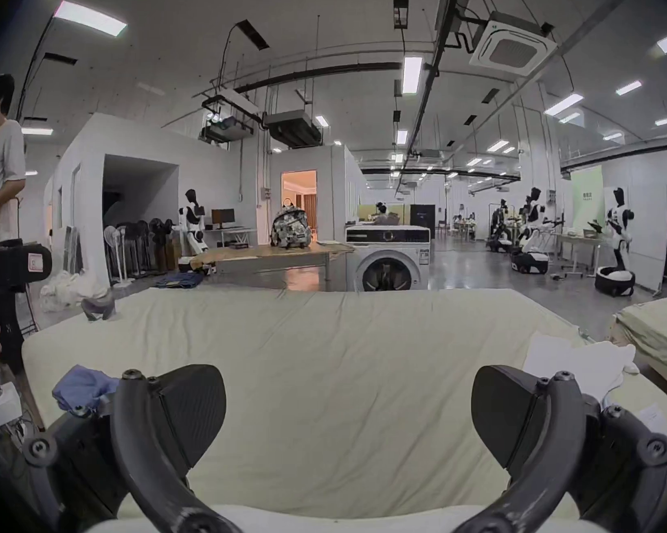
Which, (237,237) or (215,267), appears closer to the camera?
(215,267)

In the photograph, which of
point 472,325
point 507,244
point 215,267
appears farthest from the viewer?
point 507,244

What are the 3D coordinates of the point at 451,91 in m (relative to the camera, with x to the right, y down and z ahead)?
(3.746, -5.645, 5.383)

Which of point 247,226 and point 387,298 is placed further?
point 247,226

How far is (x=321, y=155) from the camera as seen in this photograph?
621.1cm

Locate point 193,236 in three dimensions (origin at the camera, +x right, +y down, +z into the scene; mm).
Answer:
(-2496, -502, 3621)

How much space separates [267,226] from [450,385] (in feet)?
22.403

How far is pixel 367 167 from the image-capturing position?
7.761 meters

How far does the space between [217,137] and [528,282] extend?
7696 millimetres

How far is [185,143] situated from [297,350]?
19.359 ft

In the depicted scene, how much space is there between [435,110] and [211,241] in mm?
8641

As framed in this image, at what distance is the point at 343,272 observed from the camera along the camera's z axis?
5.431 feet

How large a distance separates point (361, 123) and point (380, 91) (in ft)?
4.930

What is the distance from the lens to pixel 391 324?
73.5cm

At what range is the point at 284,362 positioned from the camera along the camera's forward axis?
0.552m

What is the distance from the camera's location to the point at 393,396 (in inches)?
16.46

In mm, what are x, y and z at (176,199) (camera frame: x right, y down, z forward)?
(-3567, -1443, 4316)

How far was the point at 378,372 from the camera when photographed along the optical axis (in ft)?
1.641

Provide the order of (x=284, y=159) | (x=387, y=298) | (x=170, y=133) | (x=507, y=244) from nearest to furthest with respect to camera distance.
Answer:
1. (x=387, y=298)
2. (x=170, y=133)
3. (x=507, y=244)
4. (x=284, y=159)

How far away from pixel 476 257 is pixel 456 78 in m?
5.322

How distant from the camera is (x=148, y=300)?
0.892 metres

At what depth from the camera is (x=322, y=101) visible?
21.442 ft

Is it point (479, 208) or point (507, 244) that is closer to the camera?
point (507, 244)
